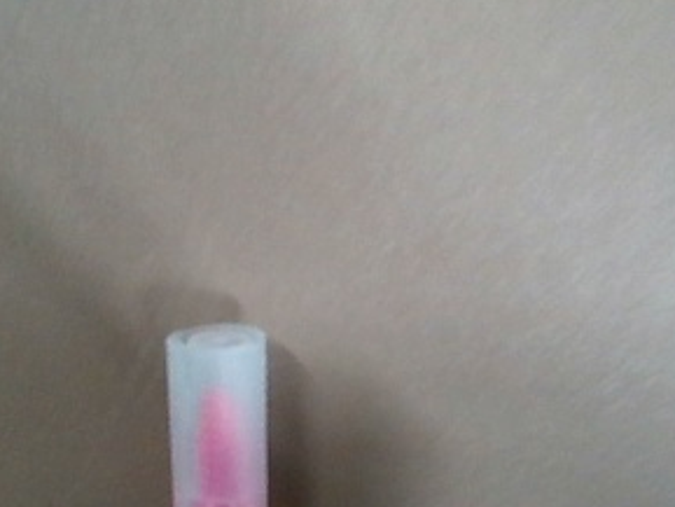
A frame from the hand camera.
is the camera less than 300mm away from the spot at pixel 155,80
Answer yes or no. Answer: Yes
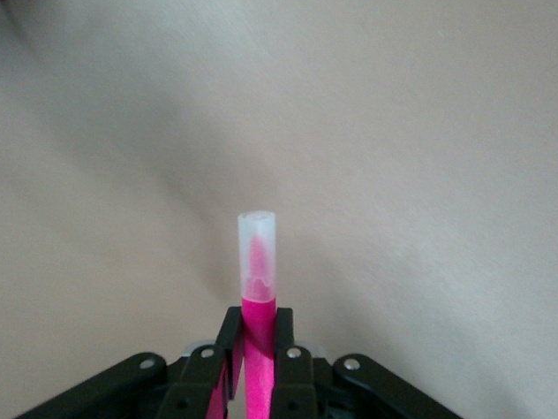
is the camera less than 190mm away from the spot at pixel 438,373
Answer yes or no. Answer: No
